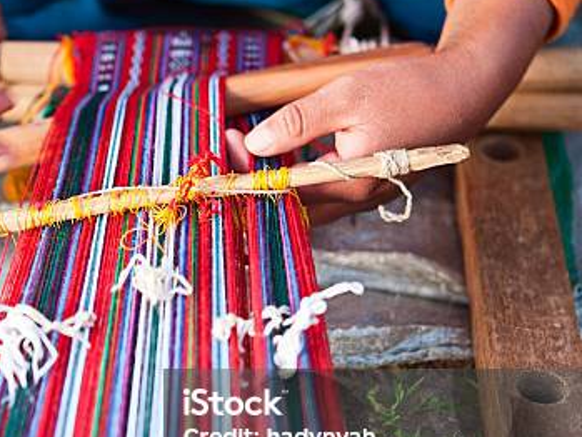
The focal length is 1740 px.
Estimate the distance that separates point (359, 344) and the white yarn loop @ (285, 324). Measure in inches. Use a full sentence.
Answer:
The 3D distance between point (359, 344) and the white yarn loop @ (285, 324) comes to 8.2 in.
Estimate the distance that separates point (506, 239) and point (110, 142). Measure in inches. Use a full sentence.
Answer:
The 3D distance between point (506, 239) and point (110, 142) comes to 9.8 in.
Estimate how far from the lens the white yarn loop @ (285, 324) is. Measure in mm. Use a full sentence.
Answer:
Seen from the camera, the white yarn loop @ (285, 324) lies at a depth of 789 mm.
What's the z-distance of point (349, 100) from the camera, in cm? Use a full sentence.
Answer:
Point (349, 100) lies at roughly 87.5 cm from the camera.
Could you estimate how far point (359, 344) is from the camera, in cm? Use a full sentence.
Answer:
From the lens, point (359, 344) is about 99.1 cm away.
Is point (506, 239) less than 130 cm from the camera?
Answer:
Yes
